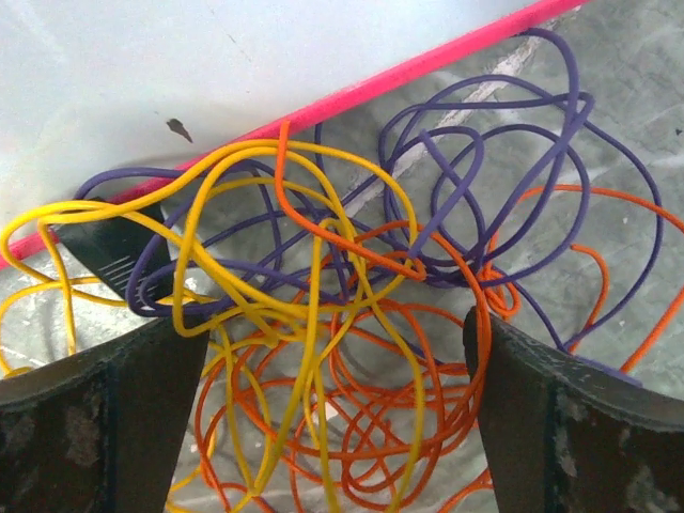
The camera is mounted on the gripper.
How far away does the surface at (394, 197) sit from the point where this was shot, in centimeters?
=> Depth: 15.0 centimeters.
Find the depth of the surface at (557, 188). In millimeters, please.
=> 153 millimeters, roughly.
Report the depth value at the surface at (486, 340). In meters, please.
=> It's roughly 0.118 meters from the lens.
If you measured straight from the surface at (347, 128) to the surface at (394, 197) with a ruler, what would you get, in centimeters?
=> Best guess: 2.6 centimeters.
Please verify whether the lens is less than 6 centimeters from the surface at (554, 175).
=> No.
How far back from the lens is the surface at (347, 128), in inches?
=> I'd estimate 5.8 inches.
